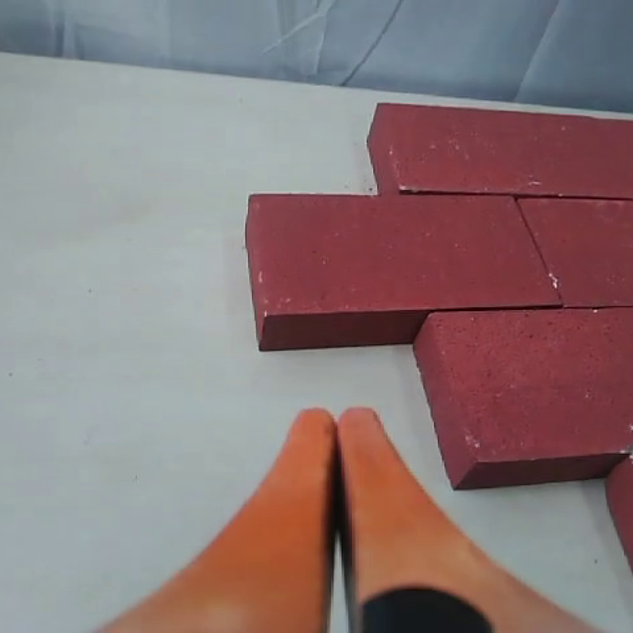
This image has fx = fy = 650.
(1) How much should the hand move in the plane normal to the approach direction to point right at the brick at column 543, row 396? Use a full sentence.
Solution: The sideways and vertical offset from the gripper's axis to the brick at column 543, row 396 is 149mm to the right and 161mm down.
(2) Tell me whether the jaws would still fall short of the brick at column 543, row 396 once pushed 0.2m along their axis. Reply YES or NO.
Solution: YES
